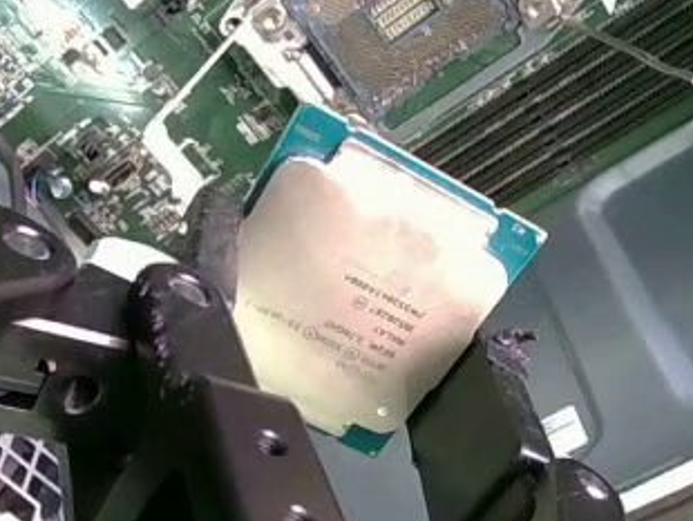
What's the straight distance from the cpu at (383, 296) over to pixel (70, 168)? 8.2 inches
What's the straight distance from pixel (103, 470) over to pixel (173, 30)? 8.5 inches
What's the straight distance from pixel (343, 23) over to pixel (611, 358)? 5.3 inches
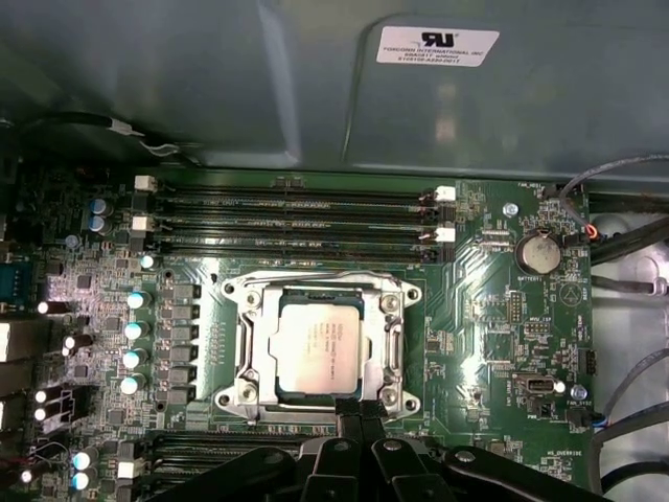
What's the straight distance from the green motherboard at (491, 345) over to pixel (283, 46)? 6.8 inches
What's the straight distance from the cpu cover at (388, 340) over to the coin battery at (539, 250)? 3.6 inches
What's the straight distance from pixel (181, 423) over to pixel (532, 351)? 7.2 inches
